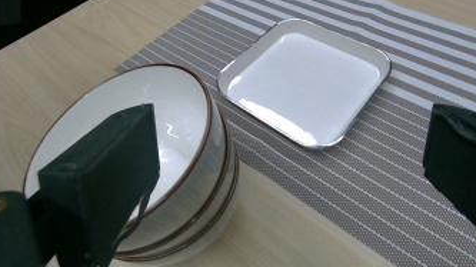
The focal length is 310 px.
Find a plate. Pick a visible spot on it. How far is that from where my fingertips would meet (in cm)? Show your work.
Where the fingertips would meet: at (288, 113), depth: about 11.2 cm
Plate: at (303, 80), depth: about 34.9 cm
Ahead = object depth - fingertip depth = 34.9 - 11.2 = 23.7 cm
Right of the fingertips: about 3.6 cm
Down from the fingertips: about -2.3 cm
Distance = sqrt(ahead^2 + right^2 + down^2) = sqrt(23.7^2 + 3.6^2 + (-2.3)^2) = 24.1 cm
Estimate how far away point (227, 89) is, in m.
0.350
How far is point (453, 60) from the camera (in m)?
0.350
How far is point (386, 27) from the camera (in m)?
0.397
